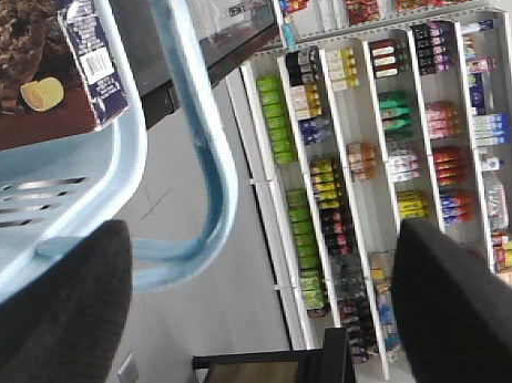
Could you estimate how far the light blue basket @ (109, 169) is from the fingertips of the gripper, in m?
0.220 metres
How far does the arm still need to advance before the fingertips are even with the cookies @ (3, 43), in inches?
7.1 inches
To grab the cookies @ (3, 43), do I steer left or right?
Left
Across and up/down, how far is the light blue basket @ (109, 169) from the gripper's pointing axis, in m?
0.089 metres to the left / 0.073 metres down
